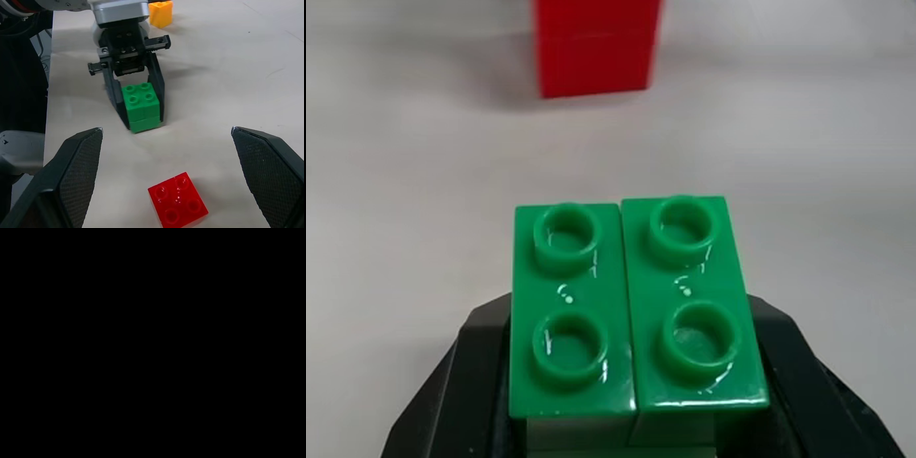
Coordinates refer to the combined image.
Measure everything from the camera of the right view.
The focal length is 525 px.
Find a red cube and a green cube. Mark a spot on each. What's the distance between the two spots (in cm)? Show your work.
Red cube: at (595, 28), depth ≈ 12.6 cm
Green cube: at (634, 320), depth ≈ 7.1 cm
Offset across the image ≈ 6.7 cm
Depth offset = 12.6 - 7.1 = 5.5 cm
Straight-line distance = √(offset across the image² + depth offset²) = √(6.7² + 5.5²) = 8.7 cm
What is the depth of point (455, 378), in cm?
7.0
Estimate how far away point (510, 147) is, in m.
0.14
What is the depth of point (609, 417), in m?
0.07
